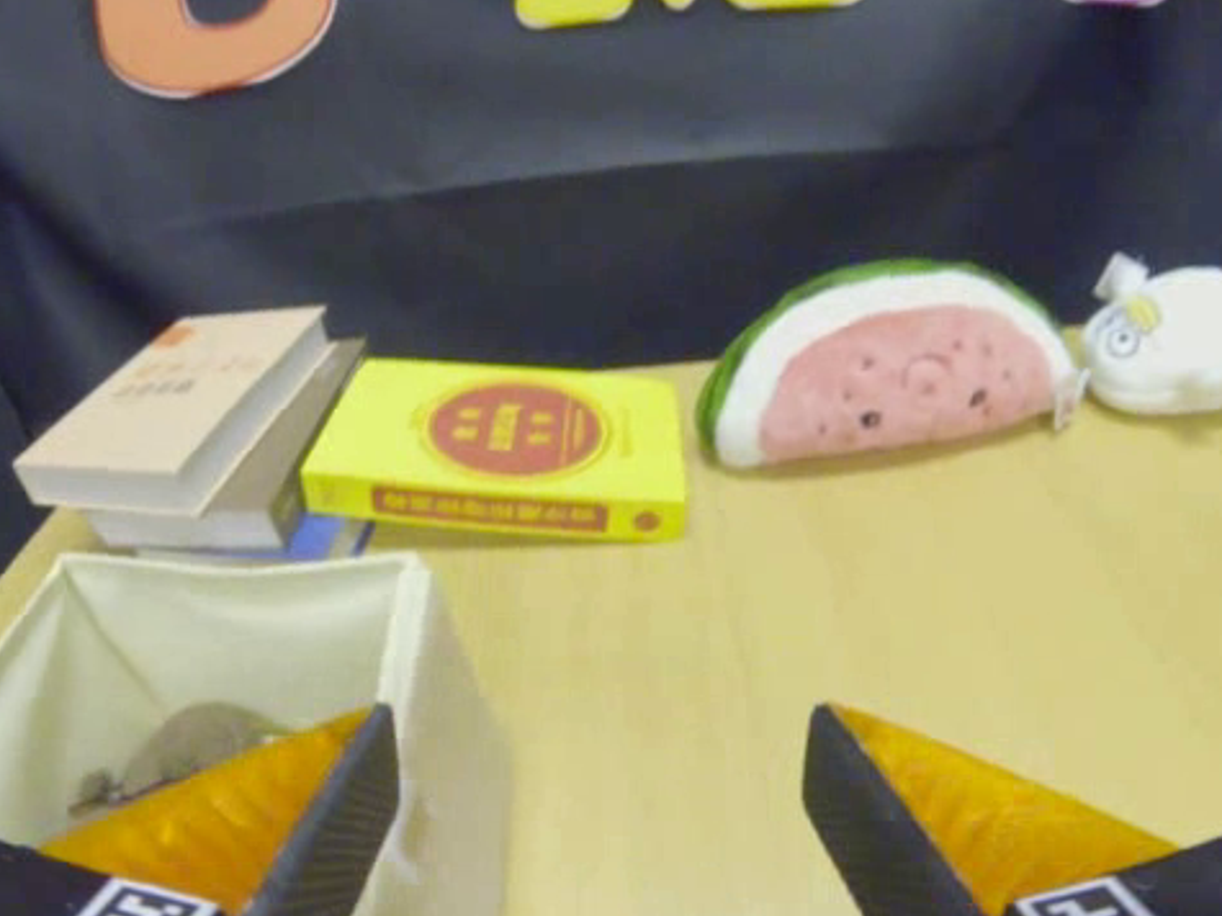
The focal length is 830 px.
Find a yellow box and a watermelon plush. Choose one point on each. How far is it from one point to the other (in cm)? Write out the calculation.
Yellow box: pixel (459, 446), depth ≈ 57.3 cm
Watermelon plush: pixel (904, 351), depth ≈ 57.9 cm
Difference in the image plane ≈ 32.7 cm
Depth difference = 57.9 - 57.3 = 0.6 cm
Total distance = √(difference in the image plane² + depth difference²) = √(32.7² + 0.6²) = 32.7 cm
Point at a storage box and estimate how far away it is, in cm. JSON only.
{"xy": [140, 639], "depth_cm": 32.2}
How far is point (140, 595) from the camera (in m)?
0.31
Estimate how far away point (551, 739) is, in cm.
39.3
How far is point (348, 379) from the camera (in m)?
0.67
